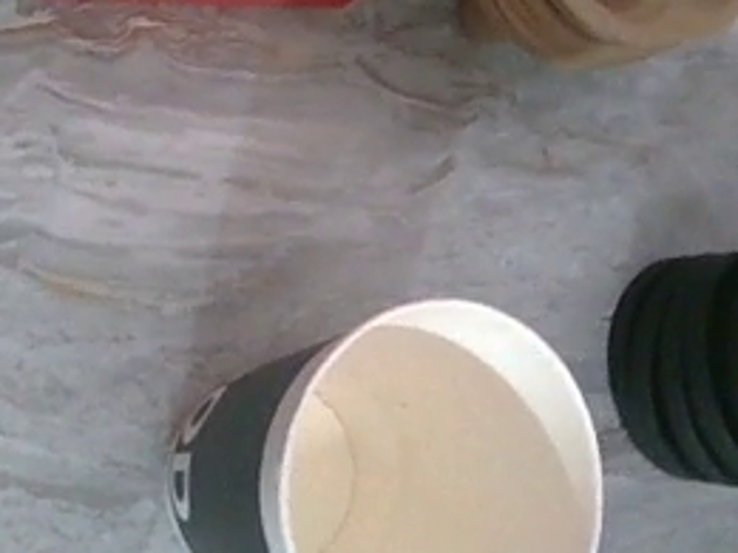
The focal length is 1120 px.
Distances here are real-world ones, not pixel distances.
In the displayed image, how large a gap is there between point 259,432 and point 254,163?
127 millimetres

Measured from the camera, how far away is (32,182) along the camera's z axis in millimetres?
331

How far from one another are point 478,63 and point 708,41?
13.1 centimetres

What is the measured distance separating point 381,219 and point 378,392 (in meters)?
0.073

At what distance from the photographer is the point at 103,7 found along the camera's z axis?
1.139 ft

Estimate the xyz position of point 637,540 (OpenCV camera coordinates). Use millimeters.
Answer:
(102, 100, 426)

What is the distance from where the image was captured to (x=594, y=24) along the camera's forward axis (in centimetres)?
34.6

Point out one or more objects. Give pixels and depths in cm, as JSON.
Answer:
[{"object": "cup", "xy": [432, 492], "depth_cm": 33.1}]

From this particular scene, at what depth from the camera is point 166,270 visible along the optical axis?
0.347 metres

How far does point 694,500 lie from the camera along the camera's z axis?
44.2cm

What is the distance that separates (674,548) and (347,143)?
0.203 metres

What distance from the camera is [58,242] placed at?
332 millimetres

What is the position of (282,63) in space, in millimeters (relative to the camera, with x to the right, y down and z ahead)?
(-29, -72, 376)

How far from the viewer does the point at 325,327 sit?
14.64 inches

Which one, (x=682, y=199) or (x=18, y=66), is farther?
(x=682, y=199)

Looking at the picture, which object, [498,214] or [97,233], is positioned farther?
[498,214]

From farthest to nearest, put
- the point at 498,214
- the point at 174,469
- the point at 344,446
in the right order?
the point at 498,214 → the point at 344,446 → the point at 174,469

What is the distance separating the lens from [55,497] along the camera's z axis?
1.063ft
